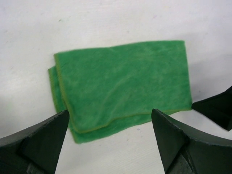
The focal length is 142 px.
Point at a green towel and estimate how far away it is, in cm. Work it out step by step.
Position in the image: (123, 85)
Endpoints: (53, 100), (188, 77)
Size in the image = √((188 - 53)² + (100 - 77)²) = 137 px
Actual size ≈ 28.7 cm
Depth = focal length × actual size / size in the image = 142 × 28.7 / 137 = 29.7 cm
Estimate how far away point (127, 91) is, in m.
0.283
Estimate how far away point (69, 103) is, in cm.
25.6
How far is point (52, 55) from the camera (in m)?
0.255
